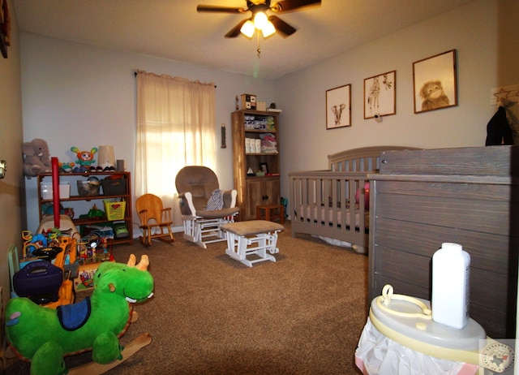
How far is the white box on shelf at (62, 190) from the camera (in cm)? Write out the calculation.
Endpoints: (40, 191), (70, 191)
Real span ≈ 31.7 cm
Span in pixels = 70 − 40 = 30 px
Focal length ≈ 300 px
Depth = focal length × real span ÷ span in pixels = 300 × 31.7 ÷ 30 = 317.0 cm
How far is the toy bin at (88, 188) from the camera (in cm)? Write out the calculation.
Endpoints: (77, 188), (100, 188)
Real span ≈ 26.9 cm
Span in pixels = 100 − 77 = 23 px
Depth = focal length × real span ÷ span in pixels = 300 × 26.9 ÷ 23 = 350.9 cm
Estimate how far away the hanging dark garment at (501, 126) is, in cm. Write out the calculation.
Endpoints: (499, 106), (499, 145)
Real span ≈ 35.4 cm
Span in pixels = 145 − 106 = 39 px
Depth = focal length × real span ÷ span in pixels = 300 × 35.4 ÷ 39 = 272.3 cm
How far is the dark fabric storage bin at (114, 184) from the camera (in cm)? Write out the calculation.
Endpoints: (101, 184), (126, 184)
Real span ≈ 30.5 cm
Span in pixels = 126 − 101 = 25 px
Depth = focal length × real span ÷ span in pixels = 300 × 30.5 ÷ 25 = 366.0 cm
